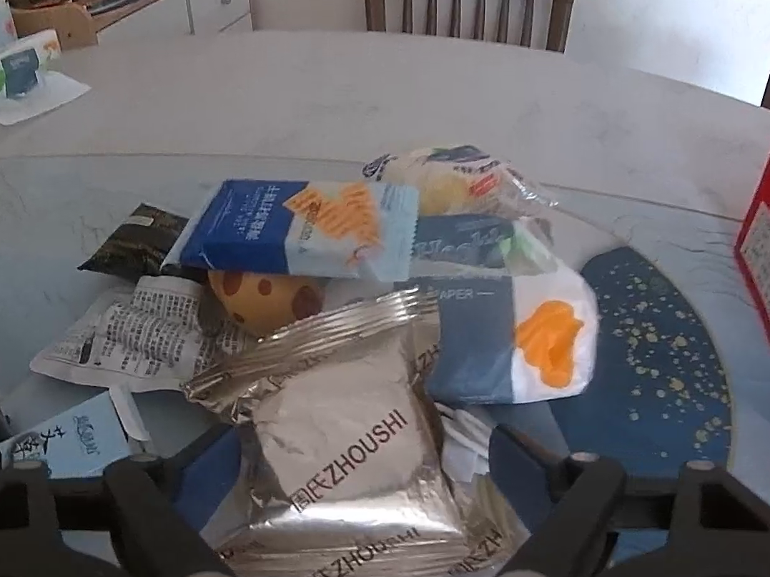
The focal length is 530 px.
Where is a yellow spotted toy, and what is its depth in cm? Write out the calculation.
Location: (266, 298)
Opposite edges: (220, 303), (322, 307)
Size in pixels = sqrt((322 - 220)^2 + (307 - 303)^2) = 102 px
Physical size ≈ 4.1 cm
Depth = focal length * physical size / size in pixels = 530 * 4.1 / 102 = 21.3 cm
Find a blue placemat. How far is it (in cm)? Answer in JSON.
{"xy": [665, 364], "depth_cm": 22.3}
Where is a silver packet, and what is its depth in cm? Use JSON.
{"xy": [352, 448], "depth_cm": 15.9}
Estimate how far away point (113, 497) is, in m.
0.074
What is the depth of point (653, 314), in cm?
24.5
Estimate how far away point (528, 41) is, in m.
1.025
